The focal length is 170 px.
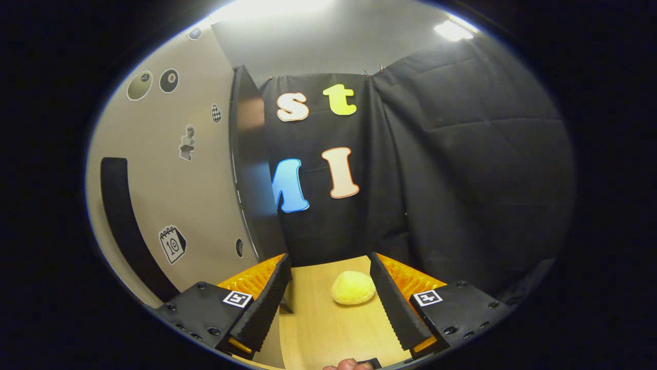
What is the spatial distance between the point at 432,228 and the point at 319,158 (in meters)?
0.800

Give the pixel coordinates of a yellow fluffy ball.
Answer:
(352, 288)

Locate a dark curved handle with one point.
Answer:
(123, 221)

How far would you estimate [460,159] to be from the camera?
23.60 inches

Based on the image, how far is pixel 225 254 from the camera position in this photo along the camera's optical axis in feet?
0.770

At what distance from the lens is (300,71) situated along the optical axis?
2.909ft

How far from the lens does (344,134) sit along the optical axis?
0.948 metres

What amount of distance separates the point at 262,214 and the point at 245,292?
41.6 cm

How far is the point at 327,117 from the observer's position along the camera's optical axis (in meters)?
0.934

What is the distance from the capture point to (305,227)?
0.904 m

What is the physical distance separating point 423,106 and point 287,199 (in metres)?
0.979

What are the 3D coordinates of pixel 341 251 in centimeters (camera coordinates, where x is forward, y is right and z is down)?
(95.3, 7.7, 44.3)

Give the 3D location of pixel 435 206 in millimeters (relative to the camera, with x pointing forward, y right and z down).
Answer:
(757, 578, 111)

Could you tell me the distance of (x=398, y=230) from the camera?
955 millimetres

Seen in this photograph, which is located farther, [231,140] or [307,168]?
[307,168]

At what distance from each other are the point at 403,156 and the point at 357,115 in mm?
429

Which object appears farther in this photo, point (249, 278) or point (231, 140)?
point (231, 140)

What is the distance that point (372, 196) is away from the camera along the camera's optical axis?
97.0 cm

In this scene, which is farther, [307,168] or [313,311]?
[307,168]
